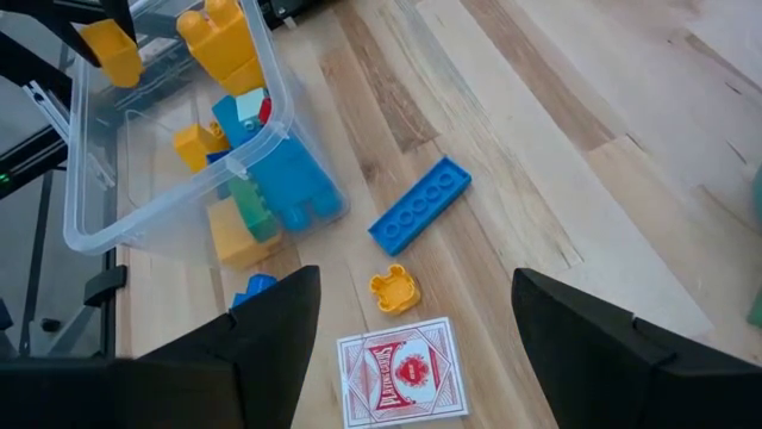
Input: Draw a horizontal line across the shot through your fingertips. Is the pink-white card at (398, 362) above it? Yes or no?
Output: No.
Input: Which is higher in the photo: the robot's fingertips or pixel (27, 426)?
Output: The robot's fingertips.
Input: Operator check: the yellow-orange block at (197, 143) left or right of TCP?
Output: left
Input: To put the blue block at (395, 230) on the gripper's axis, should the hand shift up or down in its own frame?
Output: down
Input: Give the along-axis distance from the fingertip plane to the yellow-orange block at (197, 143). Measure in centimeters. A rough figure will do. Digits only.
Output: 30
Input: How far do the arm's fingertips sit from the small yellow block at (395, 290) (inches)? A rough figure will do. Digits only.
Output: 8
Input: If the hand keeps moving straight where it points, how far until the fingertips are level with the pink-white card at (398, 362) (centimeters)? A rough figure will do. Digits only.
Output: 13
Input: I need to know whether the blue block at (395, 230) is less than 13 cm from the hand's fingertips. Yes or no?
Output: No.
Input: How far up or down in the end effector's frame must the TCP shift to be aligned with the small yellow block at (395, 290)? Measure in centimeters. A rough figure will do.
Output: down 11
